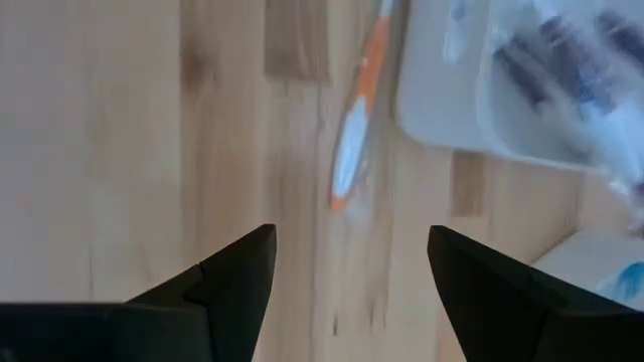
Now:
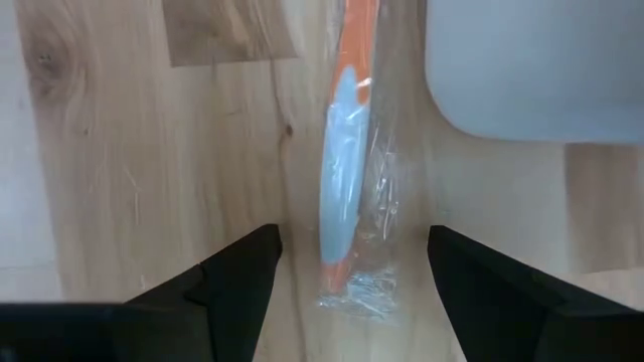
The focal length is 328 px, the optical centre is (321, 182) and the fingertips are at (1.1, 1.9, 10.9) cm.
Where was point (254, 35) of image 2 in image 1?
[311, 64]
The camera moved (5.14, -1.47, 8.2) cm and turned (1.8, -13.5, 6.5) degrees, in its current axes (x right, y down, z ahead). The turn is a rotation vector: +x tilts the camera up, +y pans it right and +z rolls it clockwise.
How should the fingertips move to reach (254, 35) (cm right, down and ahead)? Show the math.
Match in image 1: (311, 64)
Lens distortion: small
Without the rotation = (311, 64) rotated by (-1.8, 13.5, -6.5) degrees = (376, 71)
Shift in x = 376 - 254 = 122 px
Pixels from centre = 376 - 321 = 55 px
Depth = (focal length × move right - pixels from centre × move ahead) / shift = (328 × 5.14 - 55 × 8.2) / 122 = (1685.92 - 451) / 122 = 1234.92 / 122 = 10.1 cm
Right of the camera = (x - centre x) × depth / focal length = (254 - 321) × 10.1 / 328 = -2.1 cm
Down from the camera = (y - centre y) × depth / focal length = (35 - 182) × 10.1 / 328 = -4.5 cm
Offset = (right, down, depth) - fingertips = (-2.1, -4.5, 10.1) - (1.1, 1.9, 10.9) = (-3.2, -6.4, -0.8) cm
Between the fingers? no
